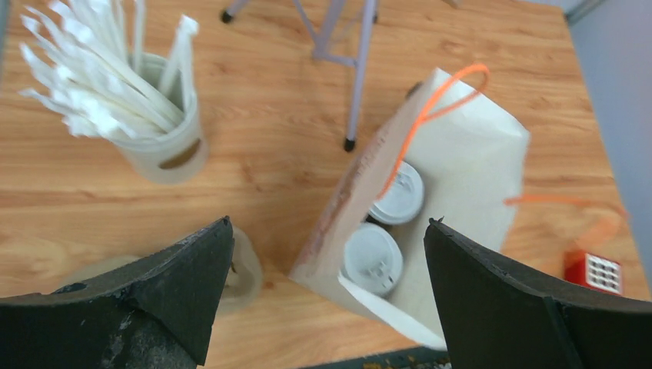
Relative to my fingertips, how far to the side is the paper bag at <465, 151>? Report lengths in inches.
For the paper bag at <465, 151>: 6.0 inches right.

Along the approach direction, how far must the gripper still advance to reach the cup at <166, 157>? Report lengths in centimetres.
Estimated 18.6 centimetres.

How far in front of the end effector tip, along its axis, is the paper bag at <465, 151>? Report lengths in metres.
The paper bag at <465, 151>: 0.190 metres.

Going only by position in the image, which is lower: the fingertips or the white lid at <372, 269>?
The white lid at <372, 269> is lower in the image.

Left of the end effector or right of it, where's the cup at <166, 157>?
Hmm, left.

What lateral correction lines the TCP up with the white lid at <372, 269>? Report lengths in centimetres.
For the white lid at <372, 269>: 4.9 centimetres right.

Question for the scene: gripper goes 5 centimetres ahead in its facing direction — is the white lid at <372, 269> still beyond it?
Yes

